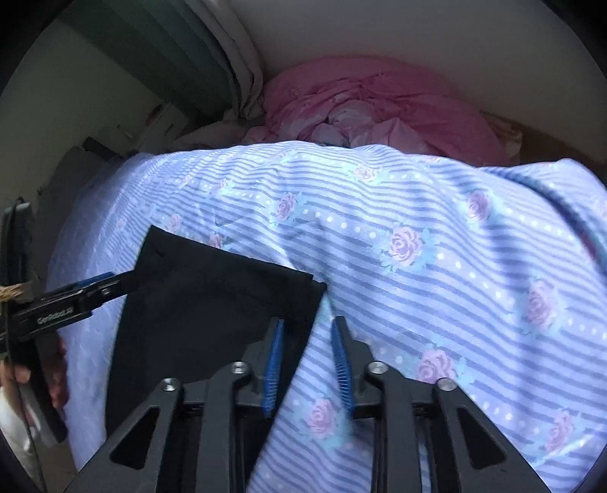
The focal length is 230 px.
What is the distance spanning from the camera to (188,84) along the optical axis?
907 mm

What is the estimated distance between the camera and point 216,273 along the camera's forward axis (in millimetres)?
157

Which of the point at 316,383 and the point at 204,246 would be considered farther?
the point at 204,246

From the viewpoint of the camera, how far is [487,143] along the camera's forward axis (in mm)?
468

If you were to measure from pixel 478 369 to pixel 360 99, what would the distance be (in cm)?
76.3

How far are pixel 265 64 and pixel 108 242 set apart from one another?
92.8cm

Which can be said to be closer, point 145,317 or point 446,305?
point 446,305

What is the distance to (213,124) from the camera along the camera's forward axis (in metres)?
1.038

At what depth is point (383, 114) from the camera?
23.14 inches

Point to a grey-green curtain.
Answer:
(197, 52)

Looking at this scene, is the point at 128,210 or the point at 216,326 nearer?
the point at 216,326

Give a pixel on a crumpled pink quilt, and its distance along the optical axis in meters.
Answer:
(379, 102), 0.588 meters

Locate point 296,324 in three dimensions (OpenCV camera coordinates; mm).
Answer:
(-5, 34, 121)

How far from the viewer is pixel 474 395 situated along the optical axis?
0.068 metres

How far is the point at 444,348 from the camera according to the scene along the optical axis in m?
0.081

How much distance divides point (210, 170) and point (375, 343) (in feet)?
0.774

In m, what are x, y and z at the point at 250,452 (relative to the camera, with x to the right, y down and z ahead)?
(-0.031, 0.111, 0.100)

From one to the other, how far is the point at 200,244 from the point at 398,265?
0.148m

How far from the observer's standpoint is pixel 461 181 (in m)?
0.124
